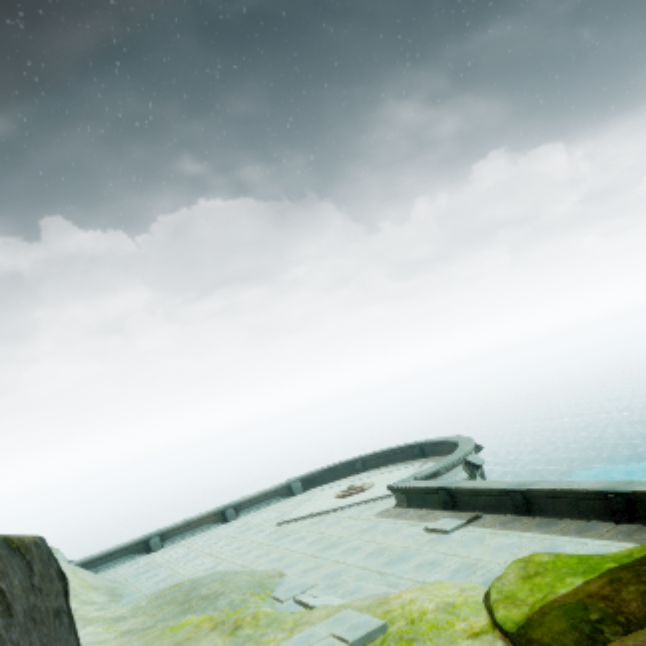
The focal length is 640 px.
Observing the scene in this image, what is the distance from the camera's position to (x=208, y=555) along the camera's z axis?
86.6ft

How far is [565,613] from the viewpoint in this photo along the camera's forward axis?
8.84 m

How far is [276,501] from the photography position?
34.1 metres

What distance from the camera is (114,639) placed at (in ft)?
55.1

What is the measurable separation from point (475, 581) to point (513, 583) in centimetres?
310

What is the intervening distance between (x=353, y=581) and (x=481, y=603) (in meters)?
5.90

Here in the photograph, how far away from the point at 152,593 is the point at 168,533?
872 cm

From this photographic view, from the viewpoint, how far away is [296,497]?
1334 inches

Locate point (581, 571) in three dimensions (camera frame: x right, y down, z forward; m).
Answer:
(4.66, 4.51, 10.49)

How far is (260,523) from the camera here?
2977 cm

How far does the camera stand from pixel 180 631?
15689mm

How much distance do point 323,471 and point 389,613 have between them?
23.3m

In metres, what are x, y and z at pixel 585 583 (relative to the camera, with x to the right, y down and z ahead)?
(4.33, 4.32, 9.57)

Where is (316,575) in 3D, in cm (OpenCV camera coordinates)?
(-11, 753, 1848)

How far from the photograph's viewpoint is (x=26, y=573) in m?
2.57

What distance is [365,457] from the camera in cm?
3509
